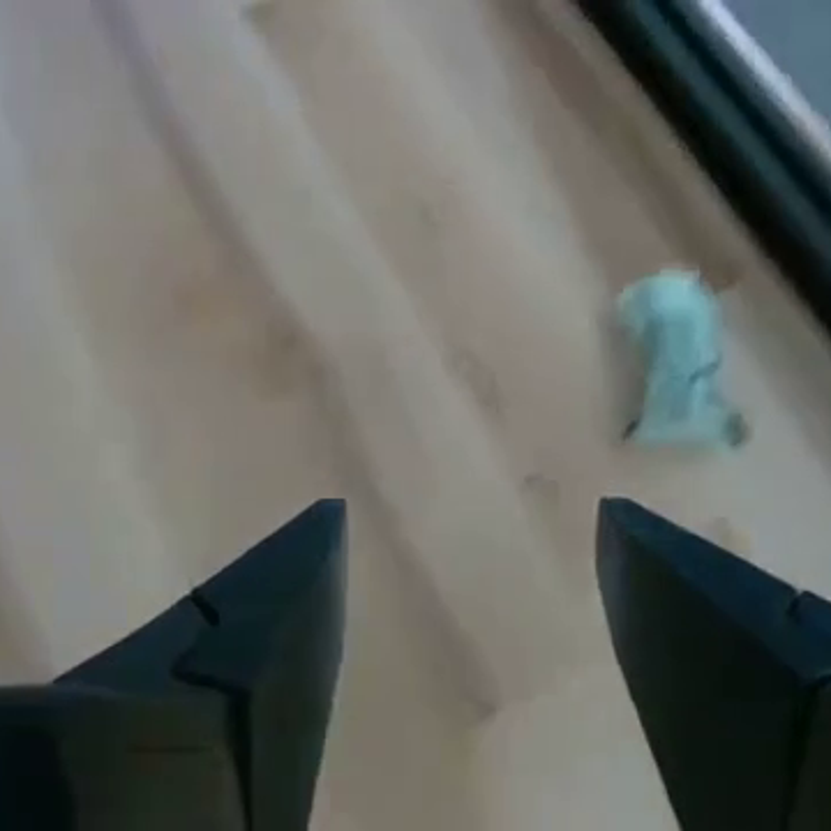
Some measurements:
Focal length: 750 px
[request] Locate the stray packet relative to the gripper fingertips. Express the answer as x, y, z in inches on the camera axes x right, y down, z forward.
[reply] (2.3, -0.9, 3.5)
